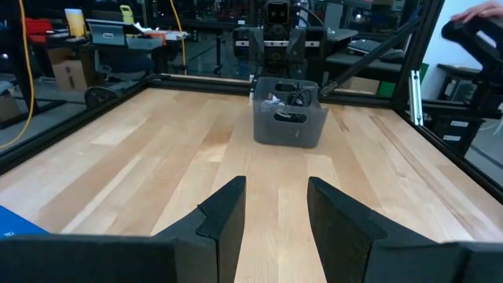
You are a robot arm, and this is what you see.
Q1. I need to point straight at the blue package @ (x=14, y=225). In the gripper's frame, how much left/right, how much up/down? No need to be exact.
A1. Go 20 centimetres to the left and 7 centimetres down.

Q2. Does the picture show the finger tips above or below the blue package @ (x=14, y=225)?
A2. The finger tips appear above the blue package @ (x=14, y=225) in the picture.

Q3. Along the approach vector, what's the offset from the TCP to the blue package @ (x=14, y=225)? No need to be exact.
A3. Roughly 7 centimetres ahead of the tips.

